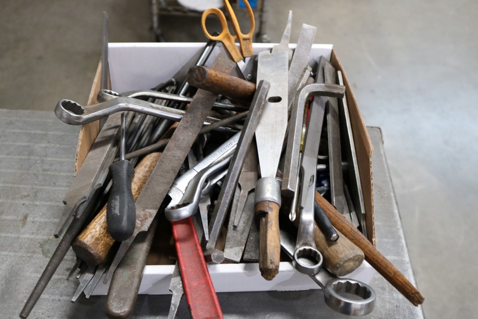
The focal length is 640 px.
Query: How far into the scene is the screwdriver at column 121, row 193, counting from the camera?
a) 82.7 cm
b) 39.8 cm
c) 171.8 cm
Result: a
Query: How far into the scene is the box end wrench at column 309, row 184, counting from the camera?
a) 134.4 cm
b) 89.2 cm
Result: b
Query: How far into the scene is the metal blade at column 351, row 161, counting from the camera?
a) 97.6 cm
b) 47.5 cm
Result: a
Query: Quick one: is the screwdriver at column 121, row 193 under 3.9 cm wide?
a) Yes
b) No
Result: a
Query: Quick question, how long is the screwdriver at column 121, row 193?
a) 31.7 cm
b) 8.4 cm
c) 4.3 cm
d) 16.3 cm
Result: d
